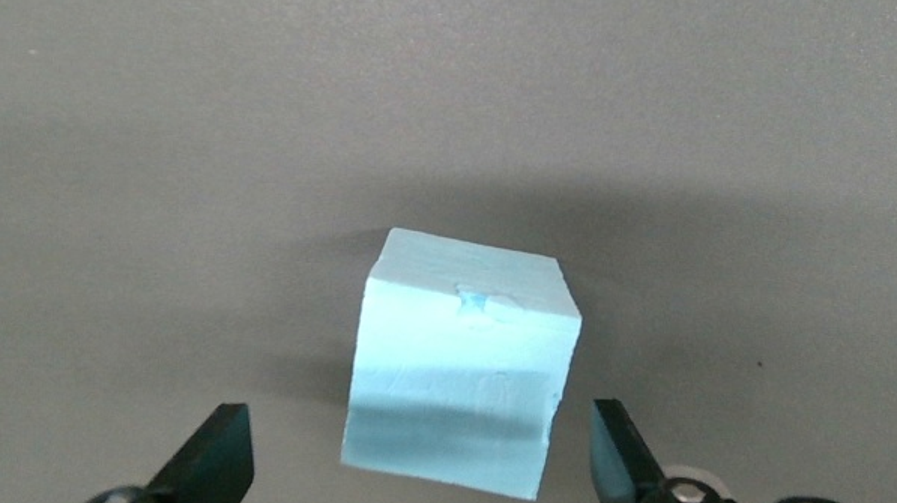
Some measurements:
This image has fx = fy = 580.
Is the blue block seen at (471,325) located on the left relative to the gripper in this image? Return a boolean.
false
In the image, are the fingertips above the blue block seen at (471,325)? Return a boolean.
false
